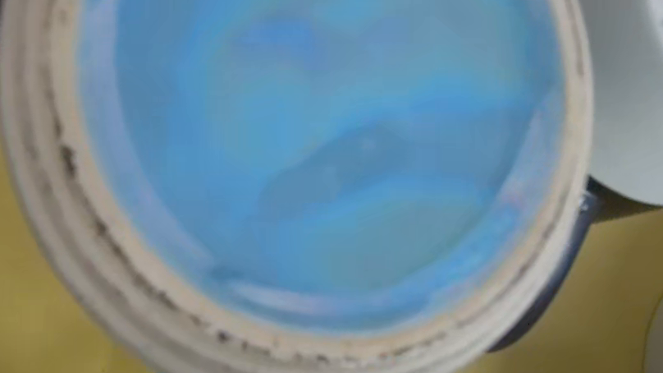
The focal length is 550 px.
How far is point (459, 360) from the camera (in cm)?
7.0
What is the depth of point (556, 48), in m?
0.075
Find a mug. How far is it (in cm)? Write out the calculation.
Location: (296, 59)
Opposite edges: (37, 239), (590, 106)
Apparent size = √((590 − 37)² + (239 − 106)²) = 569 px
Physical size ≈ 7.4 cm
Depth = focal length × physical size ÷ apparent size = 550 × 7.4 ÷ 569 = 7.2 cm
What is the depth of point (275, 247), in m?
0.067
